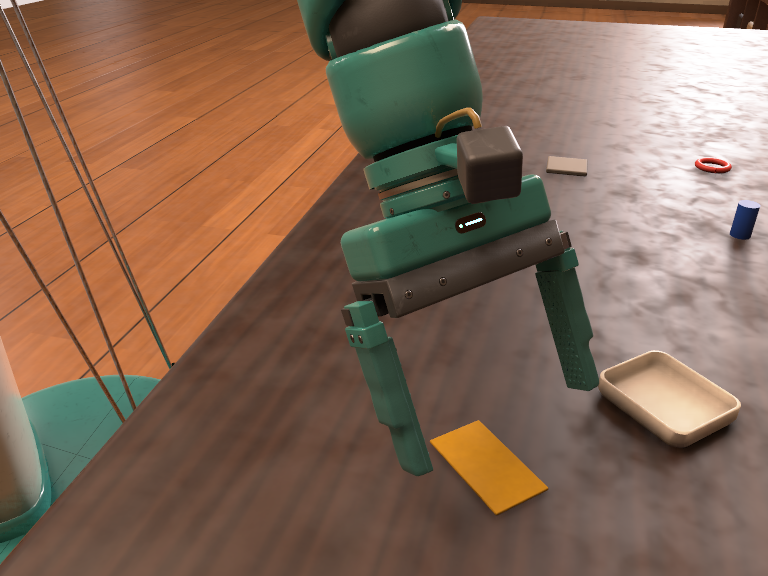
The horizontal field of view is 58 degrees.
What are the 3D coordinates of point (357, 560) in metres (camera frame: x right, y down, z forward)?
(-0.014, 0.146, 0.368)

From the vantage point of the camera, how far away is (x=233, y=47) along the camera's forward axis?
521.4 centimetres

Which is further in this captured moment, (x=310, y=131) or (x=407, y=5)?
(x=310, y=131)

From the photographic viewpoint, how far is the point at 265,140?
3.353 meters

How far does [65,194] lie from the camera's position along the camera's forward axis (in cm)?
276.5

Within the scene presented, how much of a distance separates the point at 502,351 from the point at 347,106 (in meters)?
0.255

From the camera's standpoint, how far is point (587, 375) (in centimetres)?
40.6

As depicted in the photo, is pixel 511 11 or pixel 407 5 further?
pixel 511 11

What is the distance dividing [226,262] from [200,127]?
4.940 ft

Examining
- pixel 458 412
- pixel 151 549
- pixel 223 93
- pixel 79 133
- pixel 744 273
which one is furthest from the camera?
pixel 223 93

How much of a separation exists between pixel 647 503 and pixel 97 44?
18.954ft

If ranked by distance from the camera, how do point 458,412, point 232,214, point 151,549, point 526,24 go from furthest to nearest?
1. point 232,214
2. point 526,24
3. point 458,412
4. point 151,549

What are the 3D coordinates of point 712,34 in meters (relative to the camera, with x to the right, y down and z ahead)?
(0.791, -0.611, 1.653)

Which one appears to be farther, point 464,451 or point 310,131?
point 310,131

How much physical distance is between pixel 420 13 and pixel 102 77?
4618 mm

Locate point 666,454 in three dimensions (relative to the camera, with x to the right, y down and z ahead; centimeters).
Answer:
(18.0, 10.6, 43.7)

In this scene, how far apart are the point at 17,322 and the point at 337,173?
1.451 metres

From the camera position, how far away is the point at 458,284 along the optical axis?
0.355m

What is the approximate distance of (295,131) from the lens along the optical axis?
11.404 feet

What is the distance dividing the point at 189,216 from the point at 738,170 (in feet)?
6.865

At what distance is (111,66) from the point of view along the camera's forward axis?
4.662 metres

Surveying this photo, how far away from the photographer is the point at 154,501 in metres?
0.402

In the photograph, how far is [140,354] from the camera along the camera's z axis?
6.025ft
